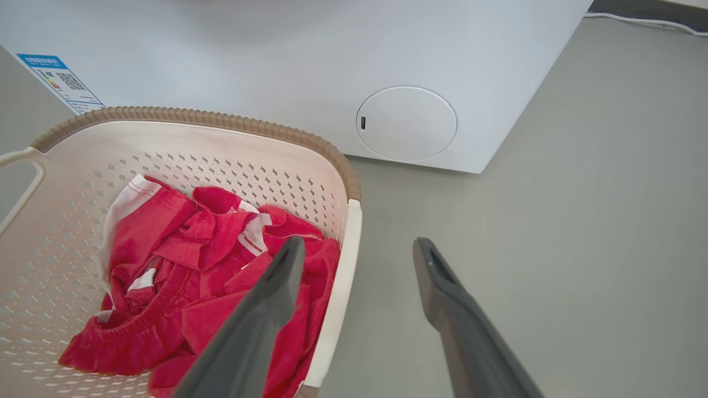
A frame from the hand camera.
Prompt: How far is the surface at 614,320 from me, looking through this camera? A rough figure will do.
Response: It's 22 centimetres away.

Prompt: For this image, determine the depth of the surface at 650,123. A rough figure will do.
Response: The surface at 650,123 sits about 32 centimetres away.

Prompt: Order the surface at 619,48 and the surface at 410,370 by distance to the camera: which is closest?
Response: The nearer one is the surface at 410,370.

